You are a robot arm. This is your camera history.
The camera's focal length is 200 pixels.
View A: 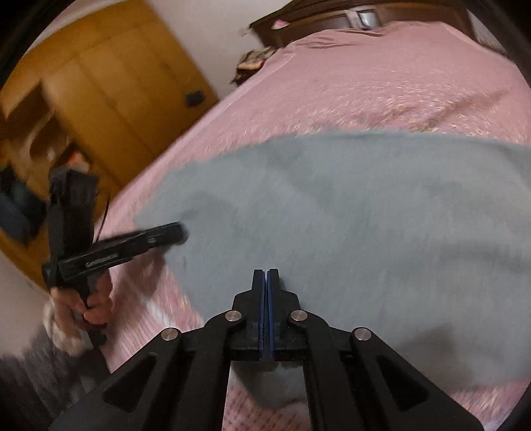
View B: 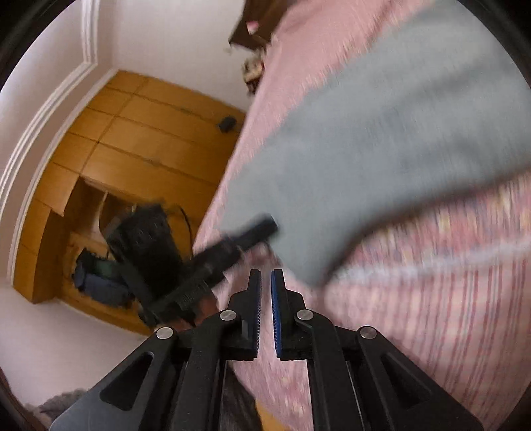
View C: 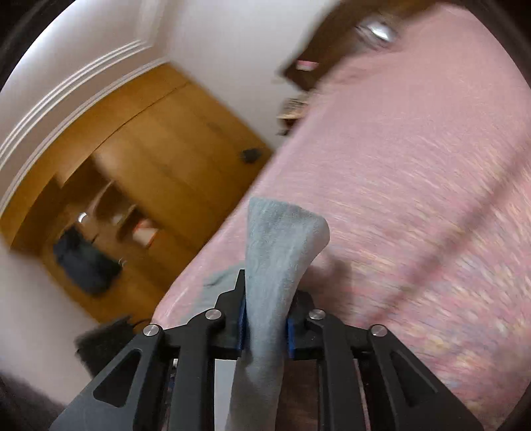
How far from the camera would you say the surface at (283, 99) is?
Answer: 200.7 cm
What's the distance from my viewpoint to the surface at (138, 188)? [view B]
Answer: 160.3 cm
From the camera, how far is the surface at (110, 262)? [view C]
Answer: 163.7 cm
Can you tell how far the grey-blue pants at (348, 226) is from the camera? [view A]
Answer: 13.9 cm
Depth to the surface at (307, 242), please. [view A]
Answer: 14.9 cm
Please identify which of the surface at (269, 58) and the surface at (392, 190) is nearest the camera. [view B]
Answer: the surface at (392, 190)
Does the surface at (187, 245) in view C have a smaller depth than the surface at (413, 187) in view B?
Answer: no
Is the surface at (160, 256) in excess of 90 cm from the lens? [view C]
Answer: yes
